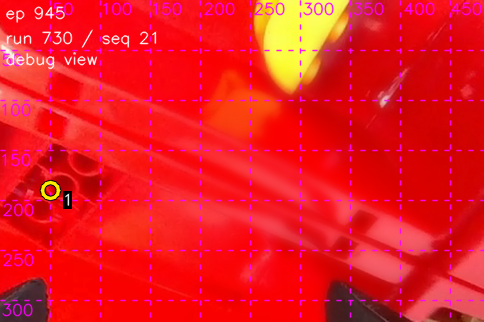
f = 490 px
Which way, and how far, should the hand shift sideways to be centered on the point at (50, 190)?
5.6 cm to the left
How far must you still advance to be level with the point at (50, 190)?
5.5 cm
